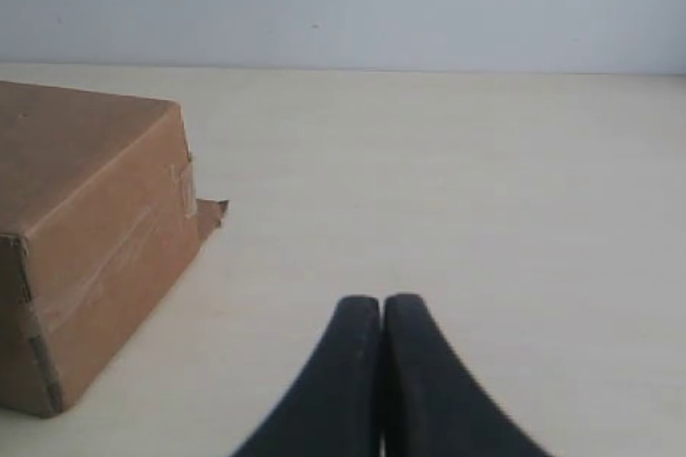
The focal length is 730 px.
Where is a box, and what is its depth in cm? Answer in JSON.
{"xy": [39, 227], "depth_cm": 30.9}
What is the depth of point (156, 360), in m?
0.378
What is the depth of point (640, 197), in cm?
50.2
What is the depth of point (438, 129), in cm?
59.4
